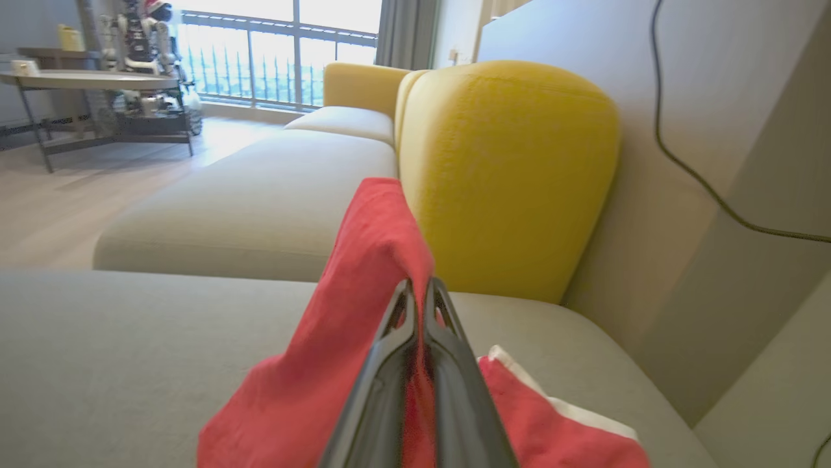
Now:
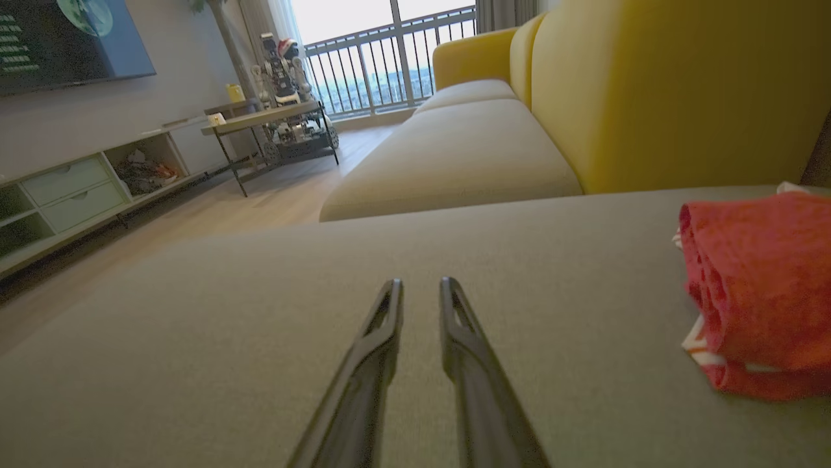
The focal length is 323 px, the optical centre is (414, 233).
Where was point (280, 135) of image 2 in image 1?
[127, 102]
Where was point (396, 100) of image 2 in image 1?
[282, 99]
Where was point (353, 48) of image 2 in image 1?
[242, 31]
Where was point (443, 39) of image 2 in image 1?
[340, 55]
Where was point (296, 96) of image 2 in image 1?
[154, 64]
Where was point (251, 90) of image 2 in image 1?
[95, 41]
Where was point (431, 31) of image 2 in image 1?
[331, 43]
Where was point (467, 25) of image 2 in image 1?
[368, 49]
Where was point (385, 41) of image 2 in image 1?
[280, 37]
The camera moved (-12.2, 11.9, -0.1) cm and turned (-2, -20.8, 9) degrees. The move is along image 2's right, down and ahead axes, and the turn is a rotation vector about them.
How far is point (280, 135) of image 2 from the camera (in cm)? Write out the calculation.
In image 1: (127, 102)
Lens distortion: too large to triangulate
Estimated depth: about 295.6 cm
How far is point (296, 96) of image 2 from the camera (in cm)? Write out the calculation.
In image 1: (154, 64)
Lens distortion: too large to triangulate
Estimated depth: about 274.0 cm
